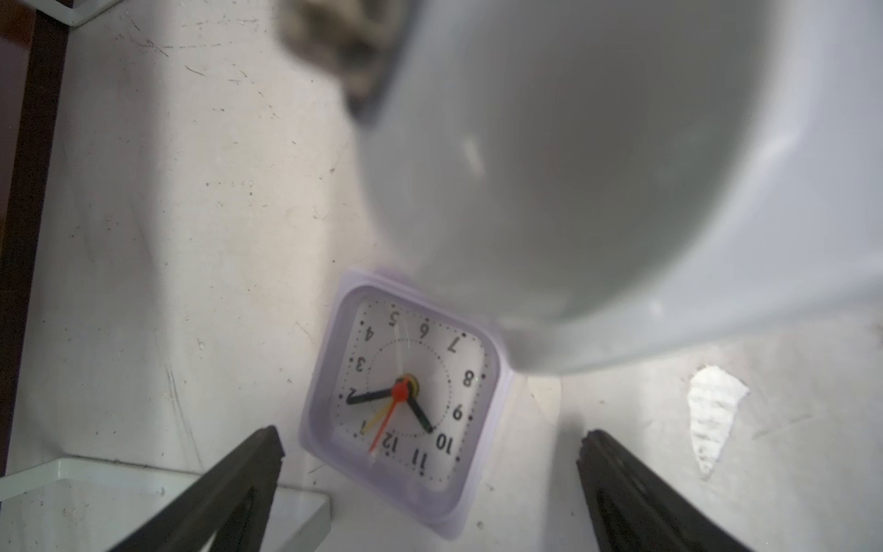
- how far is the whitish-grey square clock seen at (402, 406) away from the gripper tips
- 1.5 cm
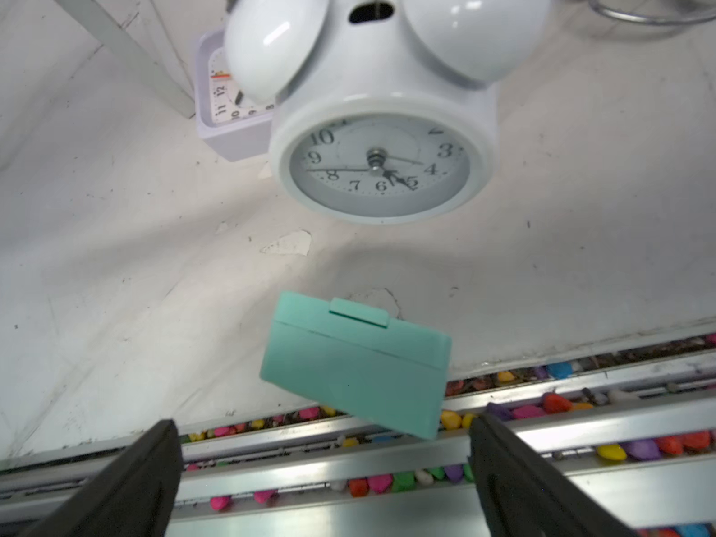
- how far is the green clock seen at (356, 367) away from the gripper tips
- 2.3 cm
